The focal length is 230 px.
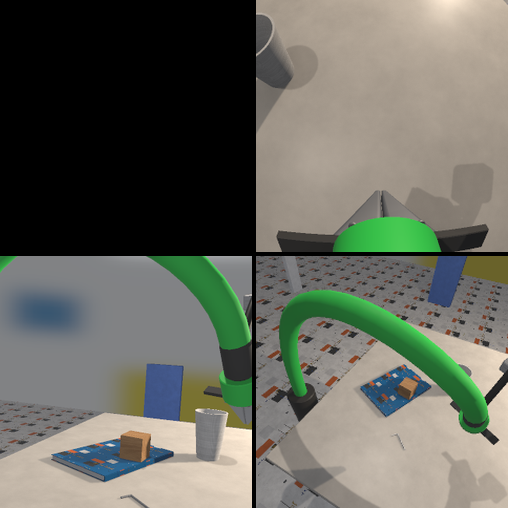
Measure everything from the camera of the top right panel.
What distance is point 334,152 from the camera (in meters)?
0.297

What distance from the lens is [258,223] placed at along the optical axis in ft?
0.890

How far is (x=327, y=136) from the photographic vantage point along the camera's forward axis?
0.302 m

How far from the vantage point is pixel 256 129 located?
0.300m

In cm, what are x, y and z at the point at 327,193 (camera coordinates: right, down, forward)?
(-7.1, 9.0, 28.5)

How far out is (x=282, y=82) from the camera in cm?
30.2

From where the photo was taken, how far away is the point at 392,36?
338mm

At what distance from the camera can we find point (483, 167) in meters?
0.297

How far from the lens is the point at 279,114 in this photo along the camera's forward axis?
0.306m

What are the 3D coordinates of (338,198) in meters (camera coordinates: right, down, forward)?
(-0.056, 0.094, 0.284)

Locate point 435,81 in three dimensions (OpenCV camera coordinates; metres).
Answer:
(0.078, -0.064, 0.323)

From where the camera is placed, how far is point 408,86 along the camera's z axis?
0.320m
